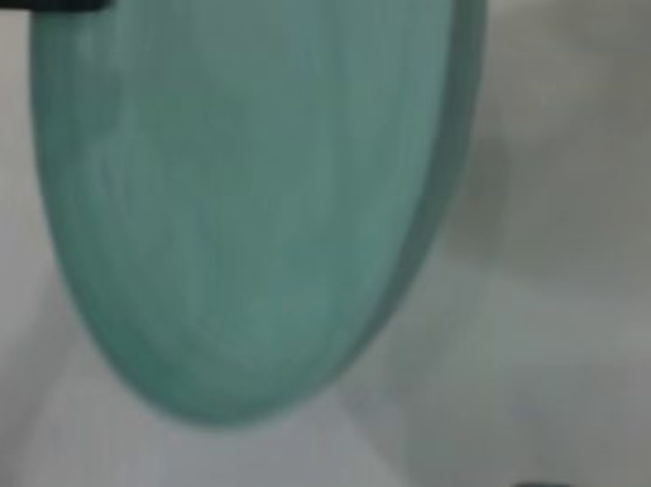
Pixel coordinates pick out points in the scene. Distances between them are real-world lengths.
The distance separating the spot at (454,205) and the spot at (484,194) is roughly 1.4 centimeters.
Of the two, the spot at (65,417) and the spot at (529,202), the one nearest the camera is the spot at (529,202).
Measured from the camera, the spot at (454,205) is 45.2 centimeters away.
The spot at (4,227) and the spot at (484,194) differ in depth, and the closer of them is the spot at (484,194).
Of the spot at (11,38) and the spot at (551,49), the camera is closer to the spot at (551,49).
